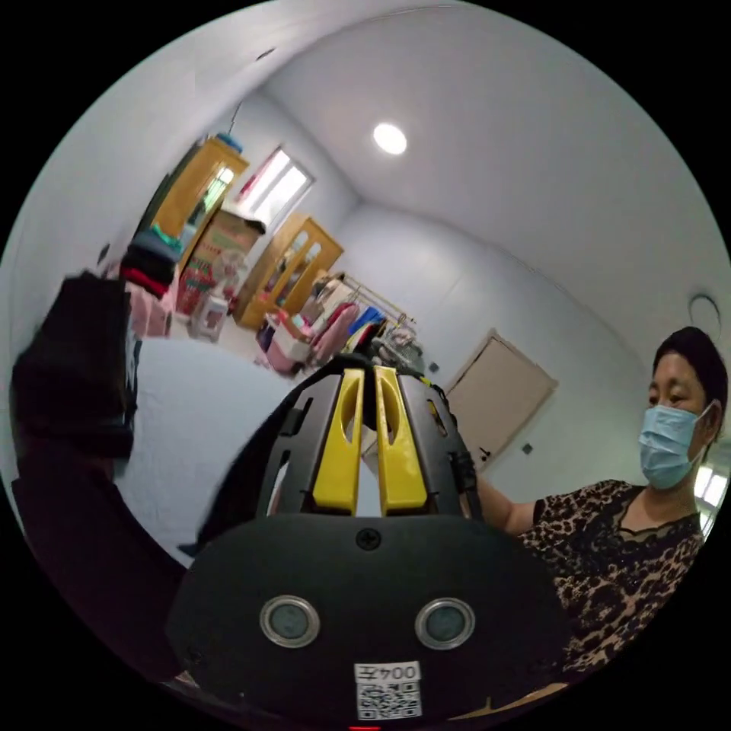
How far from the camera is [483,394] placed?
2621 mm

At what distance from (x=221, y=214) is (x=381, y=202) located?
3.07 m

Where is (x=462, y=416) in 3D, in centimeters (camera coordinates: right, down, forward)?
(126.8, 58.7, 269.4)

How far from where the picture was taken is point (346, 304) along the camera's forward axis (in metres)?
3.03

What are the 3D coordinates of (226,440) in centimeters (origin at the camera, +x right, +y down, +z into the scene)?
(-54.9, 26.5, 70.9)

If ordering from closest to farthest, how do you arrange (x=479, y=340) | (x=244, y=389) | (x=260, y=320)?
(x=244, y=389) < (x=479, y=340) < (x=260, y=320)

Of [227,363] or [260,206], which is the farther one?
[260,206]

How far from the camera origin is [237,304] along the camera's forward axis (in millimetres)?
3482

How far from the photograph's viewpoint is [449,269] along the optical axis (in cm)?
300.1

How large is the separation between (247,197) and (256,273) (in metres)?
1.49

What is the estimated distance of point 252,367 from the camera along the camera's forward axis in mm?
1220

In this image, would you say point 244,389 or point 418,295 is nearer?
point 244,389

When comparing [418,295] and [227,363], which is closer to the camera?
[227,363]

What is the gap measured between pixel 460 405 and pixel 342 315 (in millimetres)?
2041

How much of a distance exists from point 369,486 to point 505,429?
227.7 cm

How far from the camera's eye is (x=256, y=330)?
3.68 metres

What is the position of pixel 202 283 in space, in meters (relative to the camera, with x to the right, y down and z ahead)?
(-2.387, -1.274, 2.403)

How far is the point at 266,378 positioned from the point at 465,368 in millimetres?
2469

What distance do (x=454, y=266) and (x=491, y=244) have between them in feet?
2.52

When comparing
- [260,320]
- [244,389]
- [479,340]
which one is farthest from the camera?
[260,320]

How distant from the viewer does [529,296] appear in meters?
2.46

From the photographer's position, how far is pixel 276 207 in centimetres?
316.8

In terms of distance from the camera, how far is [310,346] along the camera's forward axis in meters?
3.17
